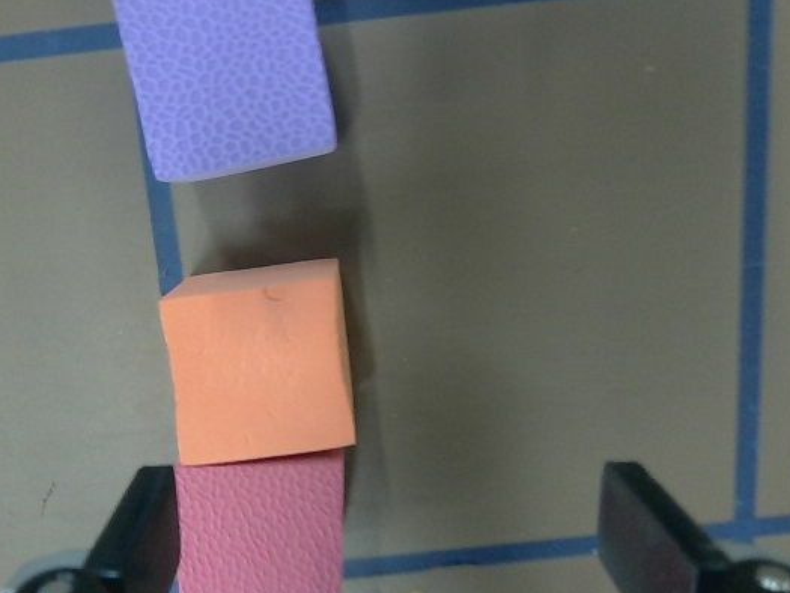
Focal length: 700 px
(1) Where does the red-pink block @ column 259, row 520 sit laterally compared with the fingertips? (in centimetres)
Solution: Around 4.1 centimetres to the left.
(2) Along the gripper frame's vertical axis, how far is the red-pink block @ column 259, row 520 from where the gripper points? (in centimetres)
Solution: Shift 5.4 centimetres down.
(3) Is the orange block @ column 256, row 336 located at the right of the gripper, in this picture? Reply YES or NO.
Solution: NO
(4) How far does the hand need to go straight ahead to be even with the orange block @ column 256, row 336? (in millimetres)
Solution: 79 millimetres or so.
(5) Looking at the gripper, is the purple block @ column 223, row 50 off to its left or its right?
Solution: Should be left.
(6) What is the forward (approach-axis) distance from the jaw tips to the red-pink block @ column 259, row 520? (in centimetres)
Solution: 8.0 centimetres or so.
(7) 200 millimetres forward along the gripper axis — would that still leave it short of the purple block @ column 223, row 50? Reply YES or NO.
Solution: NO
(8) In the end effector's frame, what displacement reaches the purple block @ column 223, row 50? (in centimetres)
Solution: You'd move 4.8 centimetres to the left, 10.4 centimetres up and 7.7 centimetres forward.
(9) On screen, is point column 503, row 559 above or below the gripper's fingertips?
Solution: Point column 503, row 559 appears below the gripper's fingertips in the camera image.
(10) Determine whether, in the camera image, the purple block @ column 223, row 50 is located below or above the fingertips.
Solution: The purple block @ column 223, row 50 appears above the fingertips in the camera image.
